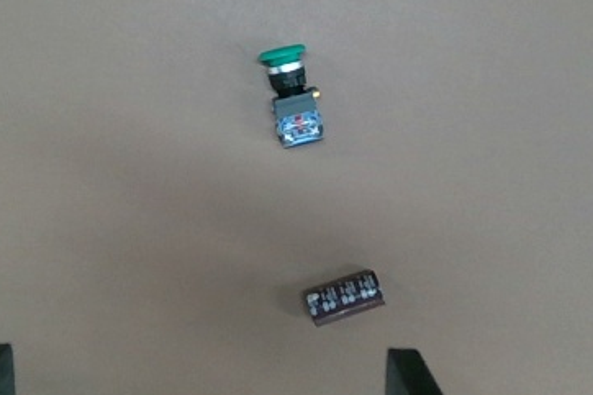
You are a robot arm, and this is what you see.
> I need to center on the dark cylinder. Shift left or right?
Right, no doubt.
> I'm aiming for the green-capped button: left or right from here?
That's right.
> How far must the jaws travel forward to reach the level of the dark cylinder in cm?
Approximately 34.7 cm.
